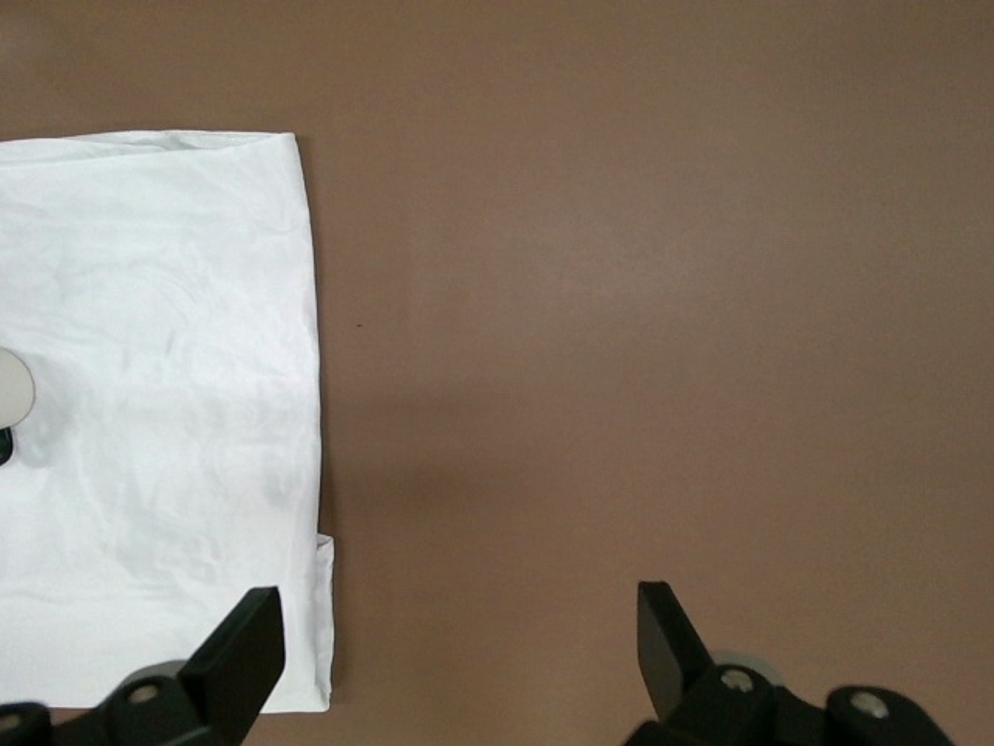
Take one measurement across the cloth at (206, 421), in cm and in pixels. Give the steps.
Real size ≈ 31.1 cm
Edges: (22, 421), (319, 421)
Size in pixels = 319 − 22 = 297 px
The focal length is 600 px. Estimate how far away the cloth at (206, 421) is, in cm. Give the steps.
Distance = focal length × real size / size in pixels = 600 × 31.1 / 297 = 62.8 cm
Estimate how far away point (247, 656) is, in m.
0.13
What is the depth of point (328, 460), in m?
0.62
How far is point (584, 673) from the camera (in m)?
0.63
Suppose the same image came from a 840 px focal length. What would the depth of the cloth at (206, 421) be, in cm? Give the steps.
Distance = focal length × real size / size in pixels = 840 × 31.1 / 297 = 88.0 cm
